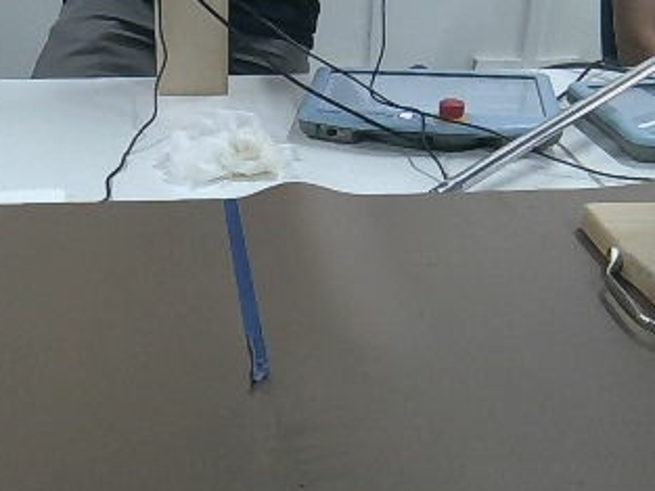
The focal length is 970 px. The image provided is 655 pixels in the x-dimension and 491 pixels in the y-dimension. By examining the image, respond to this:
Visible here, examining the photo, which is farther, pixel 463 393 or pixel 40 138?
pixel 40 138

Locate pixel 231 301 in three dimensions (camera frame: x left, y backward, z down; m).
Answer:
(0.057, -0.575, 0.034)

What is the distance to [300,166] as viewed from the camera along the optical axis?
1065 mm

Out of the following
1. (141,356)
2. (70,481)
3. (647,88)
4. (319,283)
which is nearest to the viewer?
(70,481)

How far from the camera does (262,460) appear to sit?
0.442m

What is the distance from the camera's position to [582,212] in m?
0.715

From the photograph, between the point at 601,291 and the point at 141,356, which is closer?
the point at 141,356

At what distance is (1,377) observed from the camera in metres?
0.492

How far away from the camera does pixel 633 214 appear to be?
0.669 metres

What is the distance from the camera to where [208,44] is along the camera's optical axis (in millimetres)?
1255

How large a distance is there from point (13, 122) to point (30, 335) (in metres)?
0.697

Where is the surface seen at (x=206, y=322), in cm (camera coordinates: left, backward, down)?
(6.9, -55.3, 4.4)

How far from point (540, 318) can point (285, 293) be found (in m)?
0.148

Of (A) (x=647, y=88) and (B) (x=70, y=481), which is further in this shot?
(A) (x=647, y=88)

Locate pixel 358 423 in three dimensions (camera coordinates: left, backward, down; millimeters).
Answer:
(-15, -474, 87)

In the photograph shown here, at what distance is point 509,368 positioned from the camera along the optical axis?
20.62 inches

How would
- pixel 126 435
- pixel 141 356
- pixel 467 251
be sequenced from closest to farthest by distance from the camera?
pixel 126 435, pixel 141 356, pixel 467 251

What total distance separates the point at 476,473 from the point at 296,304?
17.2 centimetres

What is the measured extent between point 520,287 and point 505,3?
2.205 meters

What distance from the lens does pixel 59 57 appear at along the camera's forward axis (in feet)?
4.546

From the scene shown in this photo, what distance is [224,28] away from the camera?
125.1 centimetres

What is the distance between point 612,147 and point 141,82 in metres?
0.609

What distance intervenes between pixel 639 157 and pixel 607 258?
522mm
